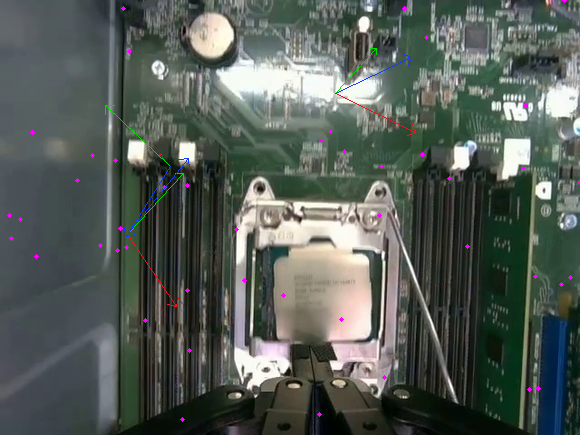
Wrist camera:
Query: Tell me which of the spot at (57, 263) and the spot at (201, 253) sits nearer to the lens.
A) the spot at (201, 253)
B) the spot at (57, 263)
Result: B) the spot at (57, 263)
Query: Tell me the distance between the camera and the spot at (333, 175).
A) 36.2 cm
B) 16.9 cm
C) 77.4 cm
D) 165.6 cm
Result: B) 16.9 cm
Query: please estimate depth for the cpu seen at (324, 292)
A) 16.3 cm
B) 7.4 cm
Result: A) 16.3 cm
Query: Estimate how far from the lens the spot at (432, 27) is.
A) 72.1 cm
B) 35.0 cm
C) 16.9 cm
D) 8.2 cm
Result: C) 16.9 cm
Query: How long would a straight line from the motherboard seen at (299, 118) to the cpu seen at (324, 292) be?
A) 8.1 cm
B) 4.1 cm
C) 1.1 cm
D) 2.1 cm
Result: A) 8.1 cm
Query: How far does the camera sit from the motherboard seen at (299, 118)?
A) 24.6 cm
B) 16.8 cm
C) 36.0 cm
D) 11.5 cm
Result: B) 16.8 cm
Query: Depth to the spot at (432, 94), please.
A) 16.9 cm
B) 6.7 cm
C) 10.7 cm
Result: A) 16.9 cm
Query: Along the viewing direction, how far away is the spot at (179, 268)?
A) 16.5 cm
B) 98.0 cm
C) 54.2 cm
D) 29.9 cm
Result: A) 16.5 cm
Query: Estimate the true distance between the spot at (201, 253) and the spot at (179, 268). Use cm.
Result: 1.2 cm.
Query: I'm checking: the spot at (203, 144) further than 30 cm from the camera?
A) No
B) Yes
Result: A) No
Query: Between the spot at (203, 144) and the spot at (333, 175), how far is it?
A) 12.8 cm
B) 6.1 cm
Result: B) 6.1 cm
